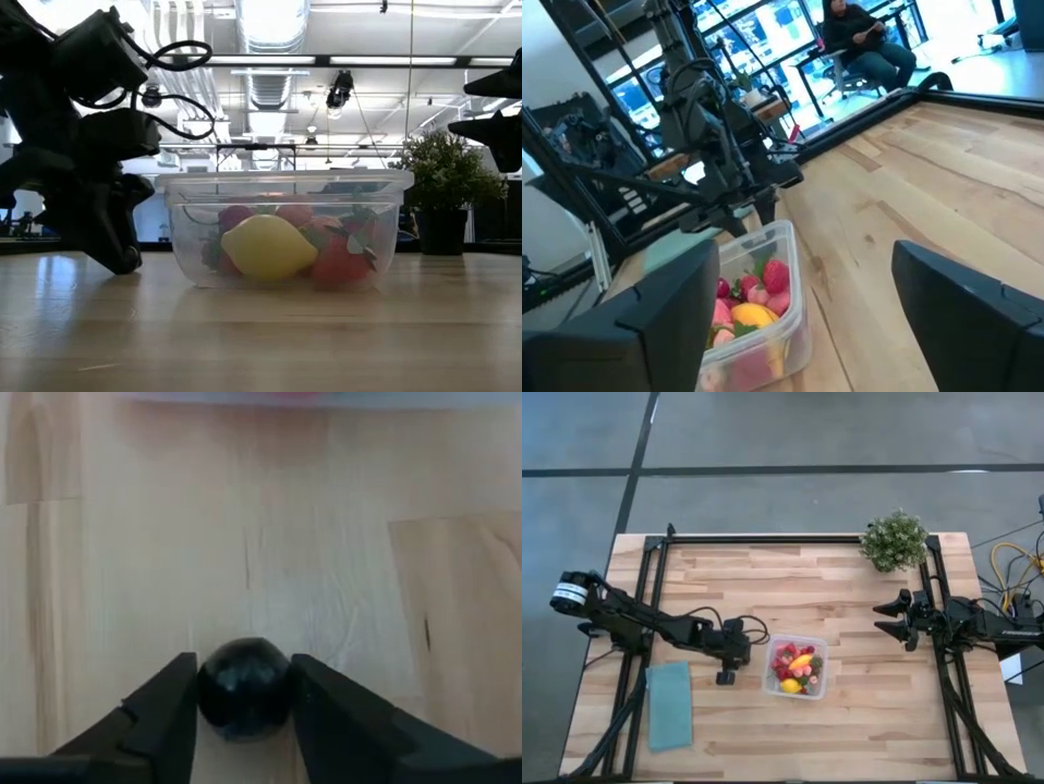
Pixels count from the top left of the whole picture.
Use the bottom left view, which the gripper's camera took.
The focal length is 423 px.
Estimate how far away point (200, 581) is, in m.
0.119
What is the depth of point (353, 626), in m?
0.115
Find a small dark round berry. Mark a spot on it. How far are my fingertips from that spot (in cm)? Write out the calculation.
Where the fingertips would meet: pixel (244, 672), depth ≈ 11.0 cm
Small dark round berry: pixel (243, 691), depth ≈ 9.8 cm
Ahead = object depth − fingertip depth = 9.8 − 11.0 = -1.2 cm
Right of the fingertips ≈ -0.1 cm
Down from the fingertips ≈ 0.2 cm
Straight-line distance = √(ahead² + right² + down²) = √((-1.2)² + (-0.1)² + 0.2²) = 1.2 cm
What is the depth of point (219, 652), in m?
0.105
